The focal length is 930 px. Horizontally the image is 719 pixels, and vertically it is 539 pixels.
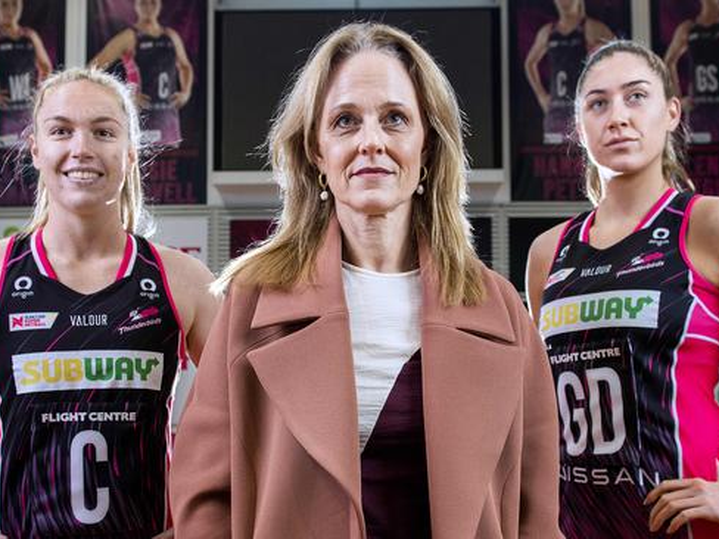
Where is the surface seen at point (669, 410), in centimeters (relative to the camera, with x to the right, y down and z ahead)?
(67, 30, 200)

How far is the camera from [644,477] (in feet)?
6.59

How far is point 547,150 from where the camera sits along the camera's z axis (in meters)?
9.31

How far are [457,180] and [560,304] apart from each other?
2.10 ft

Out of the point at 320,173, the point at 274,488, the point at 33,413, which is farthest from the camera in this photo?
the point at 33,413

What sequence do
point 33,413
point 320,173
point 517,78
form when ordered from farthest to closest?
point 517,78 → point 33,413 → point 320,173

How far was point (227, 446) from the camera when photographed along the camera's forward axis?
4.78 ft

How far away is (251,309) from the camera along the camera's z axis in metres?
1.52

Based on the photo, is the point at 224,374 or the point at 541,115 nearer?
the point at 224,374

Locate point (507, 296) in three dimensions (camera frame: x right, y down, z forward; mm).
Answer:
(255, 47, 1608)

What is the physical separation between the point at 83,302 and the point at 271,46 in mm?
7264

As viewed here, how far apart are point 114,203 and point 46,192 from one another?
227 mm

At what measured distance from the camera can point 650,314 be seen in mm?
2033

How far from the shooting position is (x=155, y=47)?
952 cm

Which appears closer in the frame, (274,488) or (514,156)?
(274,488)

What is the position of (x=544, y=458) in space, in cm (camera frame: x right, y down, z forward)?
(31, 31, 155)

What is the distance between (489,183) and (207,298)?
23.5 feet

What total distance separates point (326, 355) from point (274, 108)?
25.6 feet

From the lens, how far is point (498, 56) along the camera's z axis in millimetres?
9304

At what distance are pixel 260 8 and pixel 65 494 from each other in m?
8.19

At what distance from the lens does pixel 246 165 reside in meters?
9.12

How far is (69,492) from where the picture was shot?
2059 millimetres
